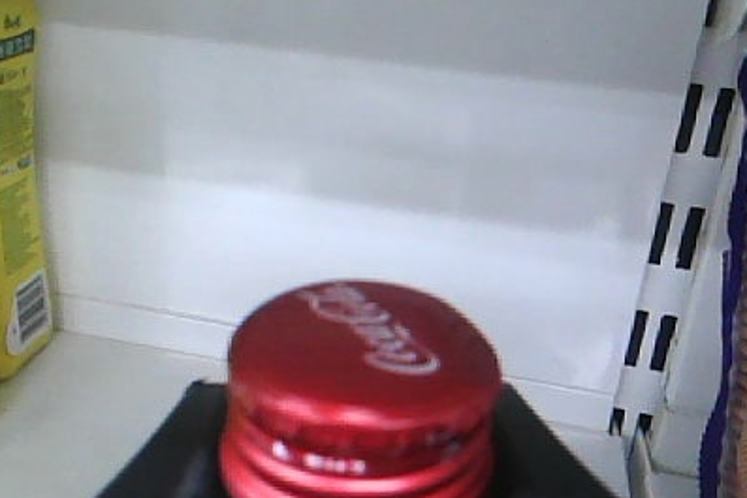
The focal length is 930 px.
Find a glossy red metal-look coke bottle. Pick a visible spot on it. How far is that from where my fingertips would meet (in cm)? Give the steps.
Where the fingertips would meet: at (347, 452), depth ≈ 12.0 cm
Glossy red metal-look coke bottle: at (356, 446), depth ≈ 8.8 cm
Ahead = object depth - fingertip depth = 8.8 - 12.0 = -3.2 cm
Right of the fingertips ≈ 0.1 cm
Down from the fingertips ≈ -0.9 cm
Total distance = sqrt(ahead^2 + right^2 + down^2) = sqrt((-3.2)^2 + 0.1^2 + (-0.9)^2) = 3.3 cm
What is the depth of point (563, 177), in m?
0.379
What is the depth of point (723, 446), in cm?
31.9
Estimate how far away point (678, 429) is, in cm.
39.4
